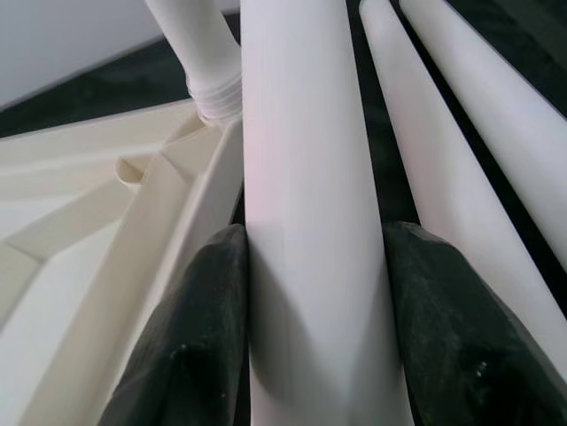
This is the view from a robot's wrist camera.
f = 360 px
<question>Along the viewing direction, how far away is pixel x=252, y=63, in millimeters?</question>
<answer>Approximately 114 millimeters</answer>
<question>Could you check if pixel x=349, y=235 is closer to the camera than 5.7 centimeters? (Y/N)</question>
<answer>N</answer>
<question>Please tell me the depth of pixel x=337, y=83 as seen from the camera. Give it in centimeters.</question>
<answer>Approximately 10.4 centimeters</answer>
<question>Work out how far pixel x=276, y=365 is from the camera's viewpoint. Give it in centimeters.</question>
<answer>Approximately 7.5 centimeters</answer>
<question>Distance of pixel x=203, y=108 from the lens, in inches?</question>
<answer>Approximately 8.9 inches</answer>
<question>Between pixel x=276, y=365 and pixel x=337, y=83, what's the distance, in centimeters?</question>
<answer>Approximately 7.6 centimeters</answer>
